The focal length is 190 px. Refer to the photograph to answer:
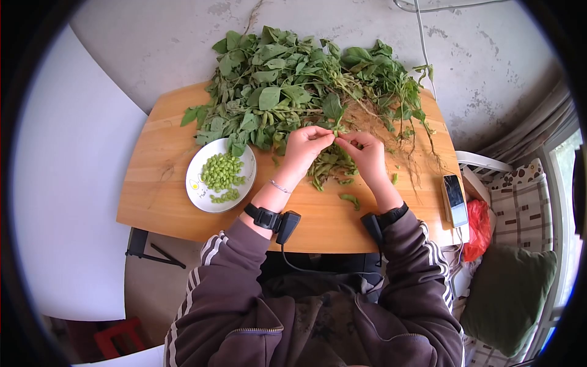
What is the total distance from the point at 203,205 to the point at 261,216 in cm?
18.1

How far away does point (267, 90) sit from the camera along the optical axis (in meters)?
0.409

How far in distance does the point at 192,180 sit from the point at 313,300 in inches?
16.18

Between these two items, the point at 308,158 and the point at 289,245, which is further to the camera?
the point at 289,245

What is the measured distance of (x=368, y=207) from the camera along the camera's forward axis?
424 mm

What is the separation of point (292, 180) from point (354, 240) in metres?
0.200

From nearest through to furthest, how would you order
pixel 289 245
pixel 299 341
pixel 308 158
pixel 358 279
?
pixel 299 341, pixel 308 158, pixel 289 245, pixel 358 279

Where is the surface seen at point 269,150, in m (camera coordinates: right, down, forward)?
(-0.083, -0.109, 0.475)

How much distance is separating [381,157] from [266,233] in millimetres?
274

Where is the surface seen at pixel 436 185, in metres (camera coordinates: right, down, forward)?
(0.385, -0.019, 0.436)

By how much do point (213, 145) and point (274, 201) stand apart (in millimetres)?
271

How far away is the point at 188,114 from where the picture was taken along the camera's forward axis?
52.6cm

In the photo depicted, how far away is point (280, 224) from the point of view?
37.0 cm

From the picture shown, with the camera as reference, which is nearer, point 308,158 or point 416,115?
point 308,158

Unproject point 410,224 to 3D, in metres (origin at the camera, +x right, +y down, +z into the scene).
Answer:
(0.220, 0.065, 0.332)

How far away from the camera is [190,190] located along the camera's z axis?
1.406ft

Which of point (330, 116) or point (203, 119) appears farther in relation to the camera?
point (203, 119)

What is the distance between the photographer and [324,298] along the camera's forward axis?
0.317 m

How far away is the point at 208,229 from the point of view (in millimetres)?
424

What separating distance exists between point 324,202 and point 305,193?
0.167ft

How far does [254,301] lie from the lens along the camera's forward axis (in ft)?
0.912

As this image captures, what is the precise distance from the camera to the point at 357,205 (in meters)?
0.424

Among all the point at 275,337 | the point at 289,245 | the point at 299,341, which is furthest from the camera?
the point at 289,245
